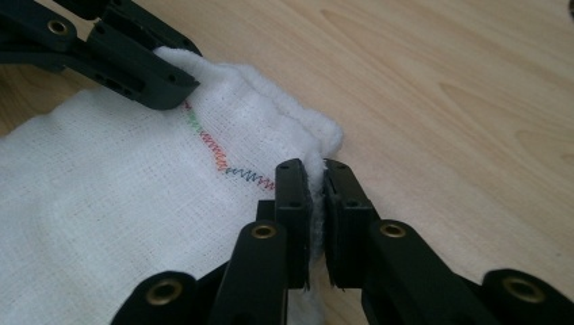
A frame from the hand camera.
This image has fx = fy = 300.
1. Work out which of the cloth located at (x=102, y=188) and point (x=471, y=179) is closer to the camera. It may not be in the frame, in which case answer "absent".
The cloth located at (x=102, y=188).
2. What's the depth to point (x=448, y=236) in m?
0.114 meters, roughly.
